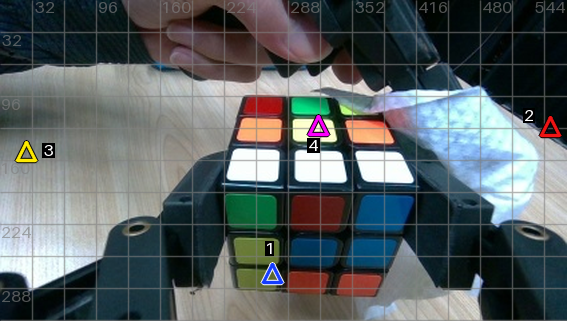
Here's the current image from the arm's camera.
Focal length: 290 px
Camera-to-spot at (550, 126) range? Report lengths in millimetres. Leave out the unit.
1669
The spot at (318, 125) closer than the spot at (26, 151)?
yep
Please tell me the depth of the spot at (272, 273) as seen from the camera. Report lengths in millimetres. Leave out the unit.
91
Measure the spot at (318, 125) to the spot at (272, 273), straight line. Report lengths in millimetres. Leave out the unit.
49
